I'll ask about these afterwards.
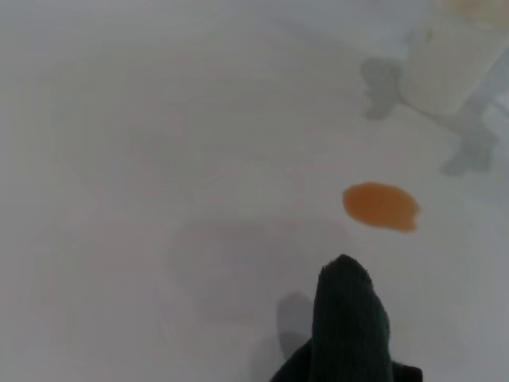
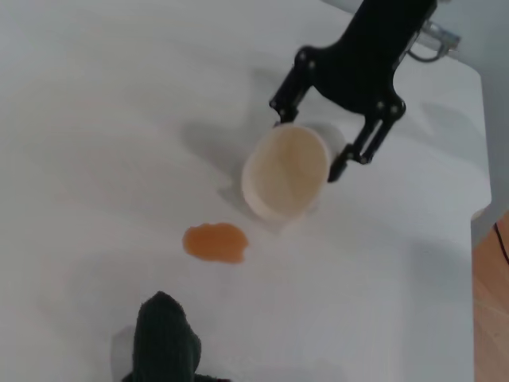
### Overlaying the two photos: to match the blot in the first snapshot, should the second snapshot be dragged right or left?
right

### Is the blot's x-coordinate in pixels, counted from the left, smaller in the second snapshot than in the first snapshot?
yes

